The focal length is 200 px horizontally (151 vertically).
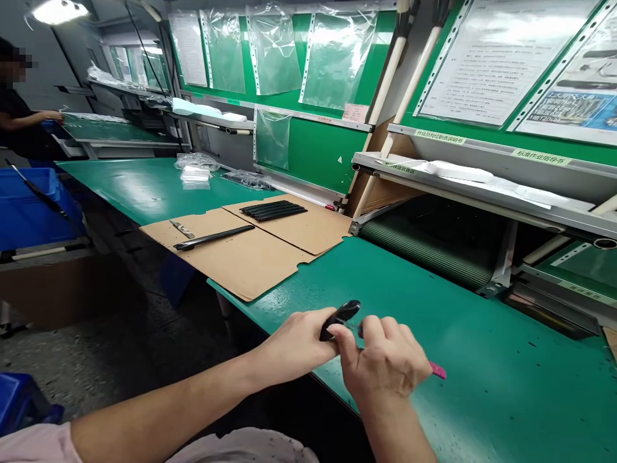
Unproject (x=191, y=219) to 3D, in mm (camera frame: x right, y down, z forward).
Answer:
(-706, -98, 1337)

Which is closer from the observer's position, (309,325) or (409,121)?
(309,325)

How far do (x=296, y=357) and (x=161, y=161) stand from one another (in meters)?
1.71

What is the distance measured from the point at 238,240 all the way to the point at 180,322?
1079 mm

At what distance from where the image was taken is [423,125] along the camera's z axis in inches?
21.57

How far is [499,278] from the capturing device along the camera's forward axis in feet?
1.67

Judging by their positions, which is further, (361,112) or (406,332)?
(361,112)

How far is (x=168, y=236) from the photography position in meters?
0.66

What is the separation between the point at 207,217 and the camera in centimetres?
136.3

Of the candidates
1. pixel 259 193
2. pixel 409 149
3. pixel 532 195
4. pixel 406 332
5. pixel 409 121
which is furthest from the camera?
pixel 259 193

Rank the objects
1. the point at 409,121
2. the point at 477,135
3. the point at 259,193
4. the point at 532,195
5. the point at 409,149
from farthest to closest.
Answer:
the point at 259,193 → the point at 409,149 → the point at 409,121 → the point at 477,135 → the point at 532,195

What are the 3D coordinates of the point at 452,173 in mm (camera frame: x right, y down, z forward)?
(349, -188, 457)

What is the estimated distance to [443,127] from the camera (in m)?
0.52

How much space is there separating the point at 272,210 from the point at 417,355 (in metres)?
0.75

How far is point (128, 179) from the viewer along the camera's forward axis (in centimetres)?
108.4

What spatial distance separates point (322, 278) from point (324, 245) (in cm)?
16.3

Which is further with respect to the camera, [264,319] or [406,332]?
[264,319]

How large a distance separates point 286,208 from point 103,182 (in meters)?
0.83

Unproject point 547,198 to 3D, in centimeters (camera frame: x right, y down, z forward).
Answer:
(48.4, -8.9, 36.2)

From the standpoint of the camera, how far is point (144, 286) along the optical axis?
5.018 feet

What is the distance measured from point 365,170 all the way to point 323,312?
0.54 m

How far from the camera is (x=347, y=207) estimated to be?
923 mm

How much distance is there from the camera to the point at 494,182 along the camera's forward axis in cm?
47.7
